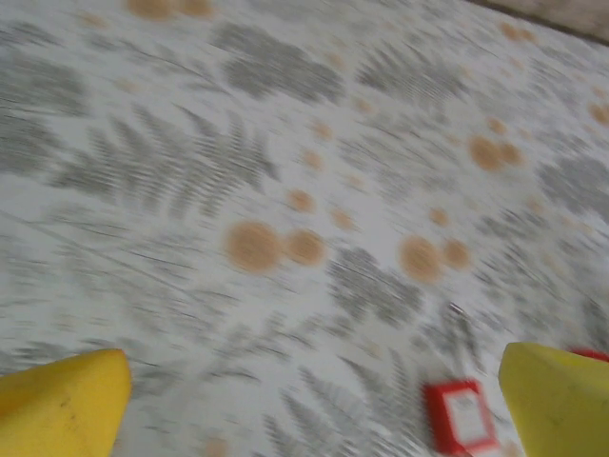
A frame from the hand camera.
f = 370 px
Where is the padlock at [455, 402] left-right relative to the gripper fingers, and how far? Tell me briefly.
101 millimetres right, approximately.
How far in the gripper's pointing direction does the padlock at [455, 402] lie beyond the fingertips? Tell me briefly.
110 millimetres along the approach axis.
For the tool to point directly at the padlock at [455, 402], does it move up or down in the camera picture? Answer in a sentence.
Move the hand down.
